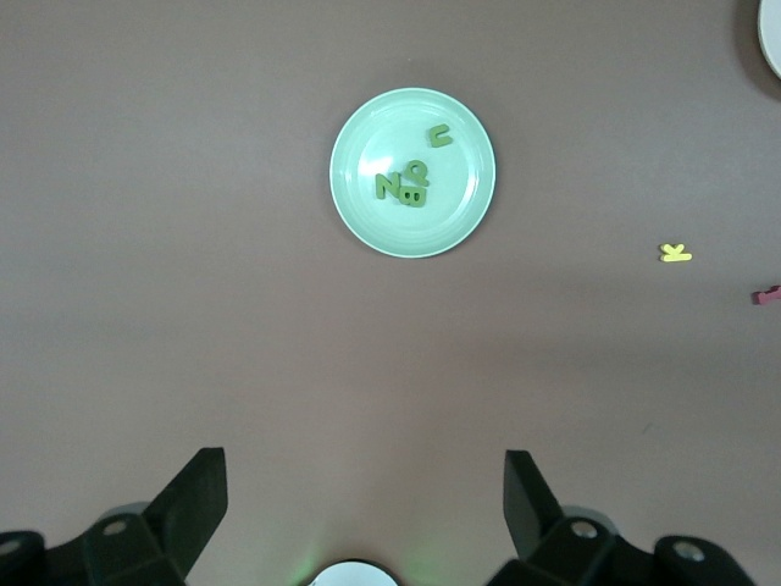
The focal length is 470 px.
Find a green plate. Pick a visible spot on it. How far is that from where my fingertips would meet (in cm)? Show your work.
Where the fingertips would meet: pixel (364, 477), depth: about 16.4 cm
Green plate: pixel (361, 215), depth: about 59.6 cm
Forward = object depth - fingertip depth = 59.6 - 16.4 = 43.2 cm
Right of the fingertips: about -3.1 cm
Down from the fingertips: about -16.6 cm
Distance = sqrt(forward^2 + right^2 + down^2) = sqrt(43.2^2 + (-3.1)^2 + (-16.6)^2) = 46.4 cm
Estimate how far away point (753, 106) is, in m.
0.555
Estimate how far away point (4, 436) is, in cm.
70.1
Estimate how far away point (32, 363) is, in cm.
67.6
